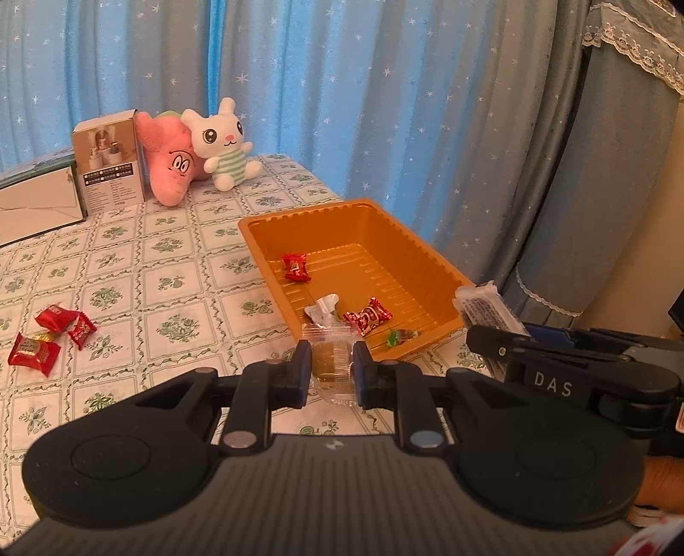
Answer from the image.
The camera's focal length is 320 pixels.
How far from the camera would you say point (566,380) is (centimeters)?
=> 10.1
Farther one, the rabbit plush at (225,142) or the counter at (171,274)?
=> rabbit plush
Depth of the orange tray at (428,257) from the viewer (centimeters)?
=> 39.8
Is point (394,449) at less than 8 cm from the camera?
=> yes
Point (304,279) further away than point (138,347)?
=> yes
